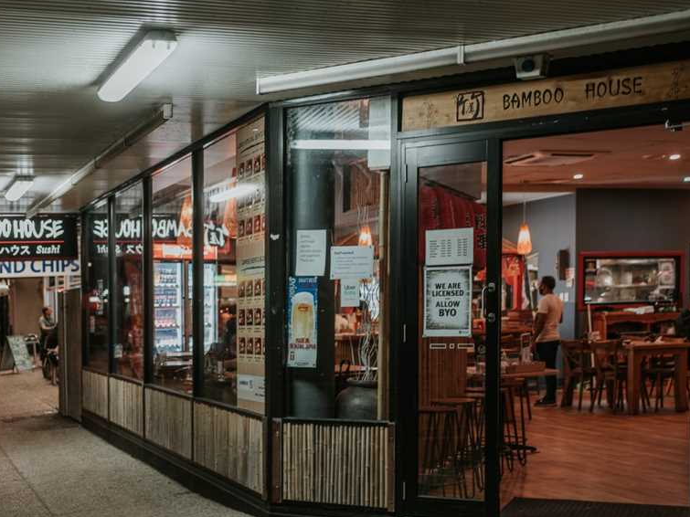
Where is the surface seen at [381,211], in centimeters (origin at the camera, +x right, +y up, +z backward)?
(26, 34, -640)

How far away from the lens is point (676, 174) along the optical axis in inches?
540

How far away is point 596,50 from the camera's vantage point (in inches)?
213

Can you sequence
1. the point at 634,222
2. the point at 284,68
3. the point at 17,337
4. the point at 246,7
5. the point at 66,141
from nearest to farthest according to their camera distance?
the point at 246,7 → the point at 284,68 → the point at 66,141 → the point at 634,222 → the point at 17,337

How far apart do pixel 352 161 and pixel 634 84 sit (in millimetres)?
2079

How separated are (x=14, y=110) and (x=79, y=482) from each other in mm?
3746

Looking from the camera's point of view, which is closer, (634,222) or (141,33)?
(141,33)

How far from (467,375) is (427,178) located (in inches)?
55.2

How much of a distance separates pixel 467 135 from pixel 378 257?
110 centimetres

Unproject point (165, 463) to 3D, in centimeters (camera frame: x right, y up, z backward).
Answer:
(-181, -208, -899)

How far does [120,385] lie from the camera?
1100 cm

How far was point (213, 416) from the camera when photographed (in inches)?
309

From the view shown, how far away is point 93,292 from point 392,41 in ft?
29.6

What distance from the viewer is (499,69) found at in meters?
5.83

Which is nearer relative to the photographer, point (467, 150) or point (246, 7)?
point (246, 7)

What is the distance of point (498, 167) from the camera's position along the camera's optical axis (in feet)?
19.3

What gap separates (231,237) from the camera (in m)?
7.72

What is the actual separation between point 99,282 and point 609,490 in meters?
8.38

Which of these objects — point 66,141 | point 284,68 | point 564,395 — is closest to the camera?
point 284,68

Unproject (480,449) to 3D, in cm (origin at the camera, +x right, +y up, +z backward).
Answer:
(92, -130, -603)

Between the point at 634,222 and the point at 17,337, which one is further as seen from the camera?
the point at 17,337

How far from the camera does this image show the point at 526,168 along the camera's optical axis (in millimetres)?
12698

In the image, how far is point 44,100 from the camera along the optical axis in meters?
6.79
